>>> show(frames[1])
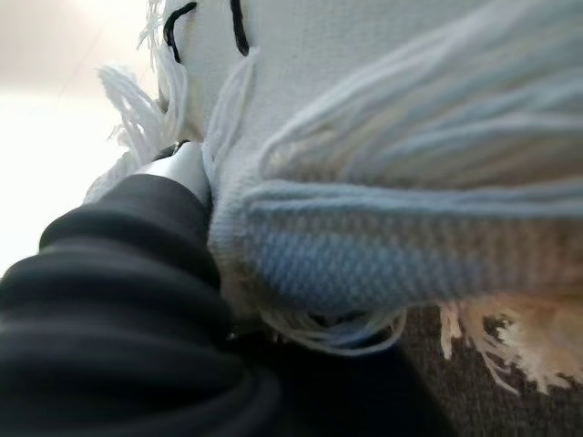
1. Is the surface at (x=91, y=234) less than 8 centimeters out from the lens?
Yes
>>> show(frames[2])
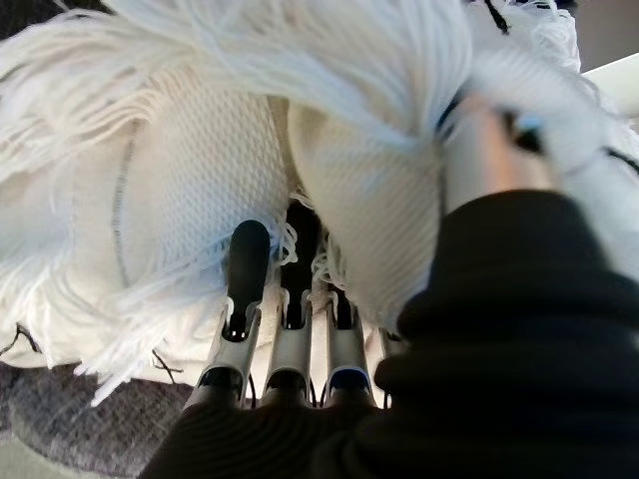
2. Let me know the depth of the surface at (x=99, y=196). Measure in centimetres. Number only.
13.1
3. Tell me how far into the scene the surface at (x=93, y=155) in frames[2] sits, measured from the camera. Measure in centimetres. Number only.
13.1
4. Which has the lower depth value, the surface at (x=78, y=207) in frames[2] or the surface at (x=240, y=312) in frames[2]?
surface at (x=240, y=312) in frames[2]
